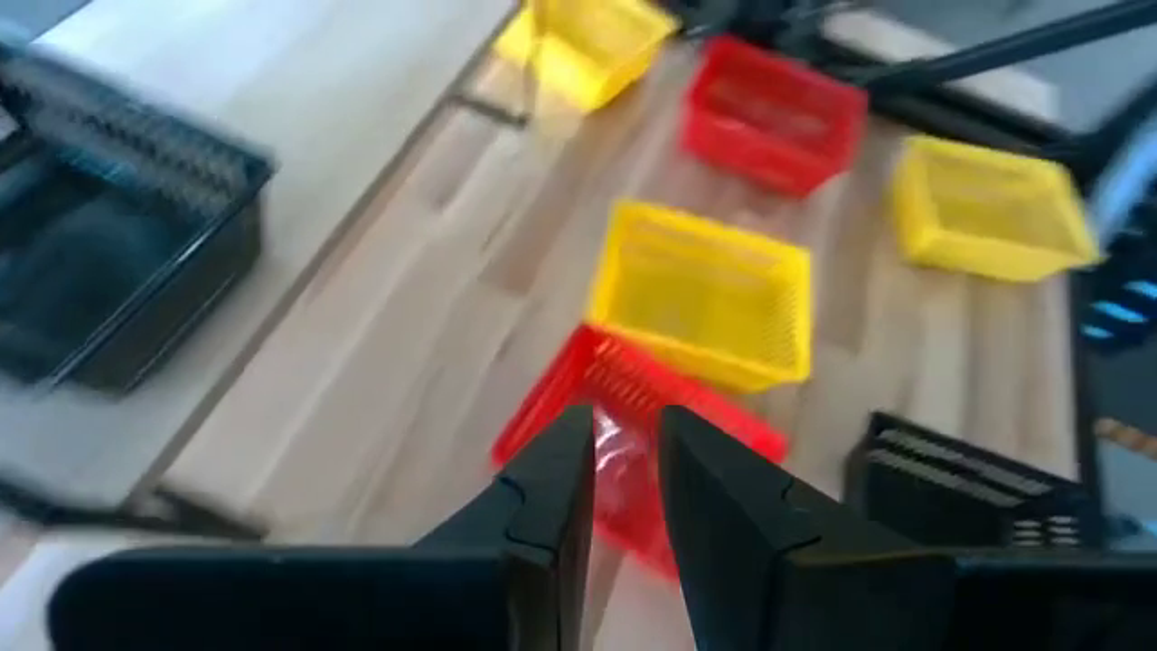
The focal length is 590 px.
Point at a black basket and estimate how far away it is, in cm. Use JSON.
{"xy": [131, 201], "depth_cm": 26.7}
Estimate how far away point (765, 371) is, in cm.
38.6
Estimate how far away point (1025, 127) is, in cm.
63.4
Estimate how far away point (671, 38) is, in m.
0.633
